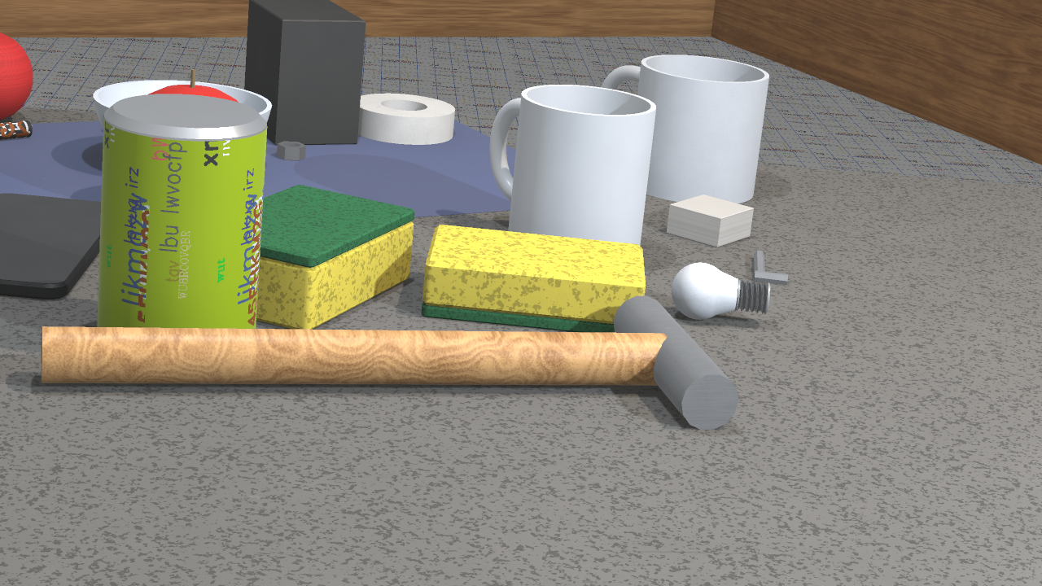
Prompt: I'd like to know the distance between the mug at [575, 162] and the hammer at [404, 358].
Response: 22.9 cm

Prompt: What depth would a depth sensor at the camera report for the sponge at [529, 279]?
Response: 100.4 cm

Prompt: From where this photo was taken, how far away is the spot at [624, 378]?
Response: 93.1 cm

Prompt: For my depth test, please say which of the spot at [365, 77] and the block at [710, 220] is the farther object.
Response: The spot at [365, 77]

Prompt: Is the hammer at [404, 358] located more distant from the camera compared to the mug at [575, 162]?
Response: No

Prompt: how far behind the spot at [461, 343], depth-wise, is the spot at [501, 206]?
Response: 31.6 cm

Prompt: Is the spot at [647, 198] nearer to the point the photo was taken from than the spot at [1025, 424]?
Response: No

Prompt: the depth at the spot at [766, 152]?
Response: 415.6 cm

